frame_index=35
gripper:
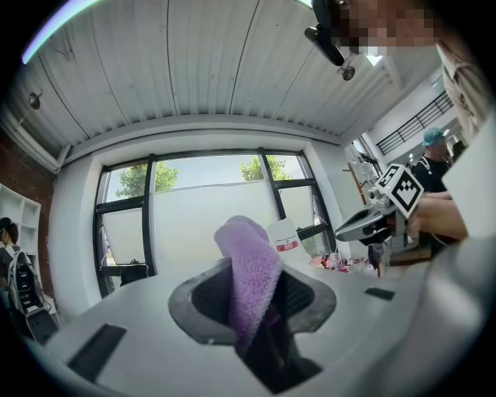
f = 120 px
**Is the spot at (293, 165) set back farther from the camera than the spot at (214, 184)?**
Yep.

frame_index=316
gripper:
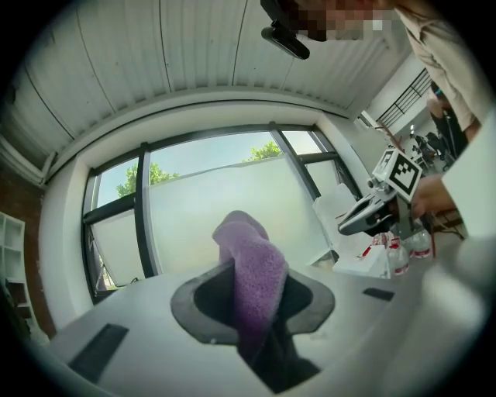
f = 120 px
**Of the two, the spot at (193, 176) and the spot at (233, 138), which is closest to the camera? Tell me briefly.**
The spot at (193, 176), I think.

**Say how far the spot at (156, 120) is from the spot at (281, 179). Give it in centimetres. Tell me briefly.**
Just about 150 cm.

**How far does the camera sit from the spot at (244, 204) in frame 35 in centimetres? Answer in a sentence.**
That's 159 cm.

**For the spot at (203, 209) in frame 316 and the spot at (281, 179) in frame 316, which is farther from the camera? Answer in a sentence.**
The spot at (281, 179) in frame 316 is farther.

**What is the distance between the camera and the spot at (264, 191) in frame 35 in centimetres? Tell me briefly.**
About 174 cm from the camera.

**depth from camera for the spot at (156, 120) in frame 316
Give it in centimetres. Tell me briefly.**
Looks like 87 cm.

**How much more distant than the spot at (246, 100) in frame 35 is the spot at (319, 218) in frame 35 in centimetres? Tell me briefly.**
61 cm.

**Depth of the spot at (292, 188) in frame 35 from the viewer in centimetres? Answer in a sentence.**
Its depth is about 192 cm.

